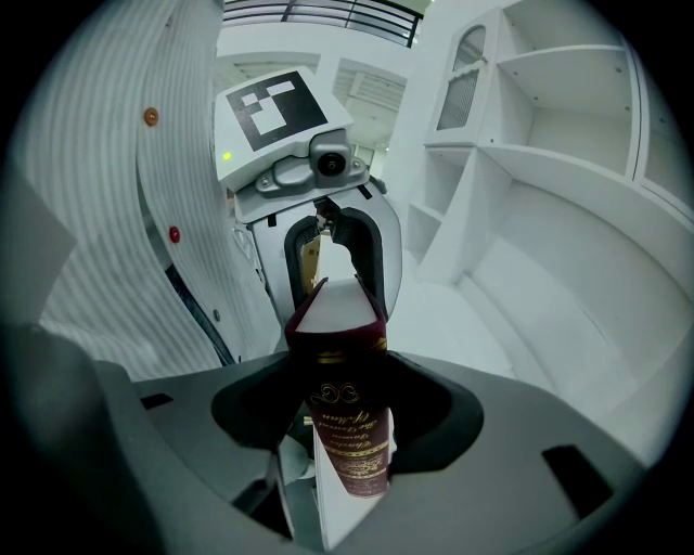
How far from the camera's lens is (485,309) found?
502 millimetres

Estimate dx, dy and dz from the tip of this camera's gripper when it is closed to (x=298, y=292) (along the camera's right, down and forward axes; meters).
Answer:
(-0.027, -0.040, 0.006)

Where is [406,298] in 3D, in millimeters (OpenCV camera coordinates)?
(200, 83, 534)

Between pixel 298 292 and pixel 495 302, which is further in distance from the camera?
pixel 495 302

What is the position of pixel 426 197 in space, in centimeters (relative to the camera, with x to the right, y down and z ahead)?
(37.4, -35.9, 68.5)

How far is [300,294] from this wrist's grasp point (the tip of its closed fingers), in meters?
0.047

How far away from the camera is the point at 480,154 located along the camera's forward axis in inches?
13.46

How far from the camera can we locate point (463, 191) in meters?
0.416

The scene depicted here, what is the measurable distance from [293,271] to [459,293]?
0.725 metres

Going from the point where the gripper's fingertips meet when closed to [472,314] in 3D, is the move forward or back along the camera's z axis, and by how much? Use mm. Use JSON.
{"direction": "forward", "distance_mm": 413}

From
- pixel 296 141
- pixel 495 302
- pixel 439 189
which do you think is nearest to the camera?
pixel 296 141

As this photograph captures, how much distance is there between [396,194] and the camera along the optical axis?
128.4 centimetres

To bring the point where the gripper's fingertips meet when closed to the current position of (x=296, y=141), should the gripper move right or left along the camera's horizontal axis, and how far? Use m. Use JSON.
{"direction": "left", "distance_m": 0.025}

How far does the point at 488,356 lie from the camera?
37.8 centimetres

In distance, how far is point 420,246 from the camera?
80.7 cm

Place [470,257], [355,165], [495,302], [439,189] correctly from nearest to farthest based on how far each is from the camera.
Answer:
1. [355,165]
2. [495,302]
3. [470,257]
4. [439,189]

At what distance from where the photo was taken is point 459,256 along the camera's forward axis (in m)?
0.569

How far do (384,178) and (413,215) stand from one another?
111.6cm

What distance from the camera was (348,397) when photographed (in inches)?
2.87

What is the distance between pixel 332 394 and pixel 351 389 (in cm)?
1.0

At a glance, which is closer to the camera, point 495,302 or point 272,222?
point 272,222

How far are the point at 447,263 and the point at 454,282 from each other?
133 millimetres

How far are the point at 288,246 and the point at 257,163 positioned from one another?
6.2 cm

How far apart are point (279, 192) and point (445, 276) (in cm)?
69.7

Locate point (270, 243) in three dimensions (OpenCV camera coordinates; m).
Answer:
(-0.055, -0.022, 0.111)

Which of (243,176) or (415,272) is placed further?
(415,272)

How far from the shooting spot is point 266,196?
0.107 metres
